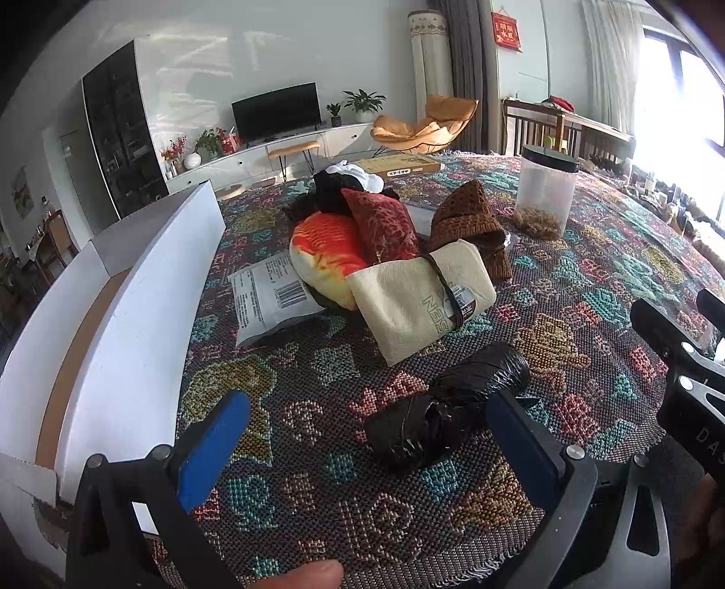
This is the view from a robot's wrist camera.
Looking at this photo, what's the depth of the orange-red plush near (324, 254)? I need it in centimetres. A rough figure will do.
26 cm
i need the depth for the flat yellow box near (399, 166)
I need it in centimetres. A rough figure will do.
56 cm
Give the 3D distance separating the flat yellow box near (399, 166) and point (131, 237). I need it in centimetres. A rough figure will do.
58 cm
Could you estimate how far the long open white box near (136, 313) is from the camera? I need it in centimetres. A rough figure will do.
17 cm
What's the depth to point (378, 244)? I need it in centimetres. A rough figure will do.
26 cm
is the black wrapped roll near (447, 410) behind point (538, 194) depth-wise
no
